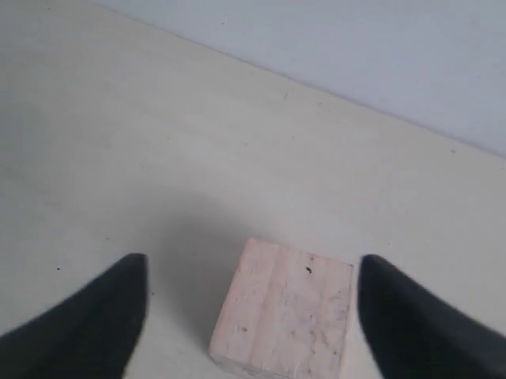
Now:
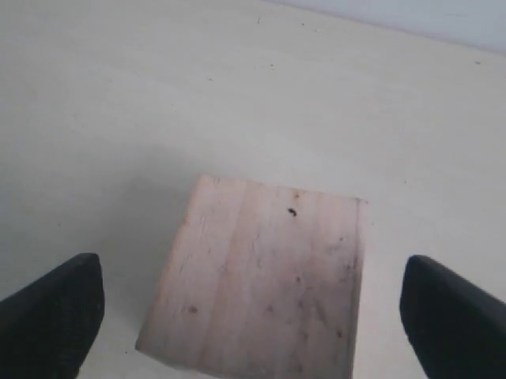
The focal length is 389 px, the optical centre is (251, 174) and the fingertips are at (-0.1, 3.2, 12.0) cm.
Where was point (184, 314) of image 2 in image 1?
[239, 332]
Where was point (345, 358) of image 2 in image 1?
[338, 367]
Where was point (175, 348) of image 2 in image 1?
[234, 353]
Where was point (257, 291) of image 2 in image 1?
[284, 321]
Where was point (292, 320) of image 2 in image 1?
[306, 341]
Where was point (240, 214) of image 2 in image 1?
[274, 268]
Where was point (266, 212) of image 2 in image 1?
[291, 268]
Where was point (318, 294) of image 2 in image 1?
[323, 326]
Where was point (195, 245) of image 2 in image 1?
[245, 286]
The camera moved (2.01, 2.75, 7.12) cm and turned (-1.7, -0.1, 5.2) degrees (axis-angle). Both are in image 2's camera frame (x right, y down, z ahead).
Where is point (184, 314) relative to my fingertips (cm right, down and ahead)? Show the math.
Same point in image 1: (239, 332)
Lens distortion: small
With the camera's turn undone = (239, 332) rotated by (1.7, 0.1, -5.2) degrees = (253, 319)
Shift in x = 253 - 184 = 69 px
Pixels from centre = 253 - 251 = 2 px
Depth = (focal length * move right - pixels from centre * move ahead) / shift = (389 * 2.01 - 2 * 7.12) / 69 = (781.89 - 14.24) / 69 = 767.65 / 69 = 11.1 cm
Right of the camera = (x - centre x) * depth / focal length = (184 - 251) * 11.1 / 389 = -1.9 cm
Down from the camera = (y - centre y) * depth / focal length = (314 - 174) * 11.1 / 389 = 4.0 cm
Offset = (right, down, depth) - fingertips = (-1.9, 4.0, 11.1) - (-0.1, 3.2, 12.0) = (-1.8, 0.8, -0.9) cm
Between the fingers? yes
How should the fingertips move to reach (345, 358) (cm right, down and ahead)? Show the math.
Same point in image 1: (338, 367)
Lens distortion: small, but the point shifts too little to triangulate reliably
Depth: about 10.5 cm
Right of the camera = (x - centre x) * depth / focal length = (345 - 251) * 10.5 / 389 = 2.5 cm
Down from the camera = (y - centre y) * depth / focal length = (358 - 174) * 10.5 / 389 = 5.0 cm
Offset = (right, down, depth) - fingertips = (2.5, 5.0, 10.5) - (-0.1, 3.2, 12.0) = (2.6, 1.8, -1.5) cm
Between the fingers? maybe
